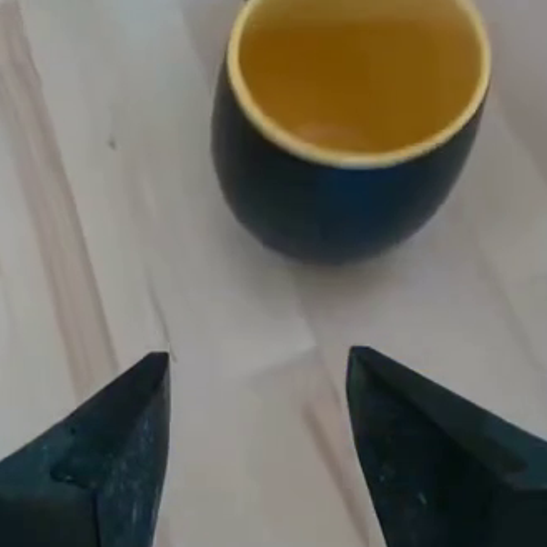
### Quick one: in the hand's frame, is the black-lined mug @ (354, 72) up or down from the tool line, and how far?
2.4 inches up

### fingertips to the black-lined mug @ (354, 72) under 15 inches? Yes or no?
yes

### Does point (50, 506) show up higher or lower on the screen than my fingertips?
lower

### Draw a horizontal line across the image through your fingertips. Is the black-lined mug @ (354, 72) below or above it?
above

